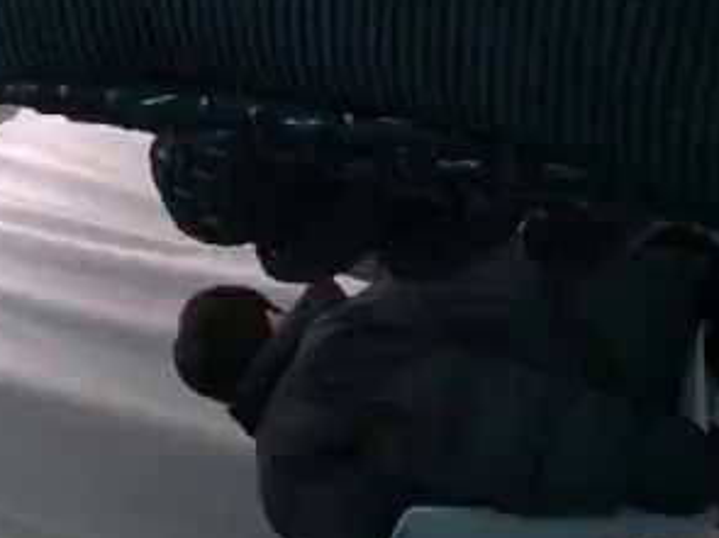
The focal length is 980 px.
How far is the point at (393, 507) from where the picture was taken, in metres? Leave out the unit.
1.156
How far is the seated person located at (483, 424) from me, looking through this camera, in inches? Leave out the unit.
42.8
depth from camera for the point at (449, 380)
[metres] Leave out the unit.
1.120
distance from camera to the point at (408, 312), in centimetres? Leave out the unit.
118.6
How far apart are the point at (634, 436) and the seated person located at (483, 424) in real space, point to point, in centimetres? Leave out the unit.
16.5
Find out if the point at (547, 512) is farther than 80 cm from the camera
Yes.
